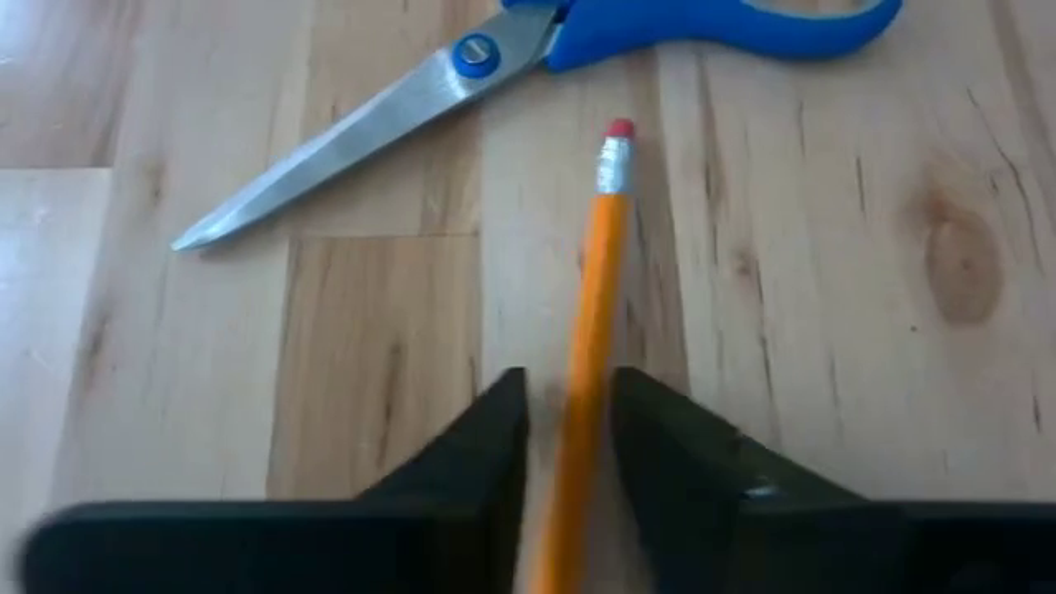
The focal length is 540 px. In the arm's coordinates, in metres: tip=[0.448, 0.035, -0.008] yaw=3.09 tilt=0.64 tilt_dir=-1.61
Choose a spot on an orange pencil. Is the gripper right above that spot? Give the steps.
Orange pencil: pixel (598, 248)
Where the gripper would land: (580, 394)
Gap right in the image ~ 0.004 m
Gap up in the image ~ 0.032 m
Image right, in the arm's axes = (cos(yaw), sin(yaw)) = (cos(3.09), sin(3.09)) = (-0.999, 0.052)
Image up, in the arm's axes = (-sin(yaw), cos(yaw)) = (-0.052, -0.999)
Move = gap right * image right + gap up * image up = 0.004 * (-0.999, 0.052) + 0.032 * (-0.052, -0.999) = (-0.006, -0.032) m
Target = tip + move = (0.448, 0.035) + (-0.006, -0.032) = (0.442, 0.003) m
Length of the move = sqrt((-0.006)**2 + (-0.032)**2) = 0.033 m
Lined up (within 0.02 m)? 0.033 >= 0.02, so no
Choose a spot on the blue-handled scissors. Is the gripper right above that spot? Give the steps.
Blue-handled scissors: pixel (494, 68)
Where the gripper would land: (580, 394)
Gap right in the image ~ -0.019 m
Gap up in the image ~ 0.076 m
Image right, in the arm's axes = (cos(yaw), sin(yaw)) = (cos(3.09), sin(3.09)) = (-0.999, 0.052)
Image up, in the arm's axes = (-sin(yaw), cos(yaw)) = (-0.052, -0.999)
Move = gap right * image right + gap up * image up = -0.019 * (-0.999, 0.052) + 0.076 * (-0.052, -0.999) = (0.015, -0.077) m
Target = tip + move = (0.448, 0.035) + (0.015, -0.077) = (0.463, -0.042) m
Length of the move = sqrt(0.015**2 + (-0.077)**2) = 0.078 m
Lined up (within 0.02 m)? 0.078 >= 0.02, so no
